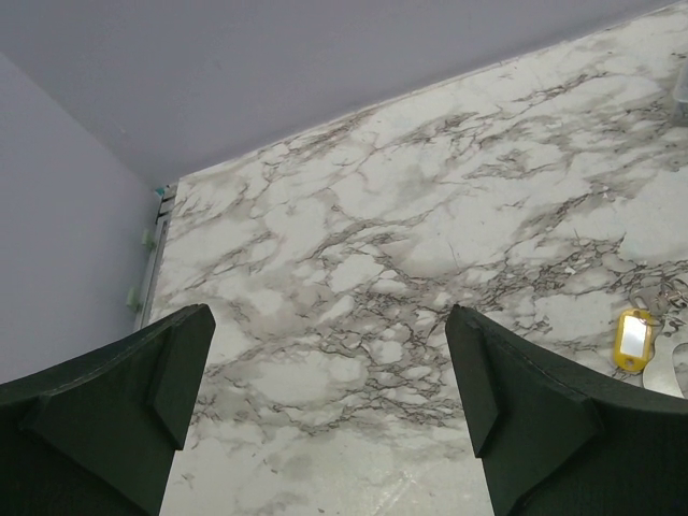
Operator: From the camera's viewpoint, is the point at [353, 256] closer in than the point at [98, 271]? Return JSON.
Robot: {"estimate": true}
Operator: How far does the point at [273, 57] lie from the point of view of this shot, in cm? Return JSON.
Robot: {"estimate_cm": 52.4}
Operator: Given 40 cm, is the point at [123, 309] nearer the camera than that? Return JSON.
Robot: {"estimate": false}
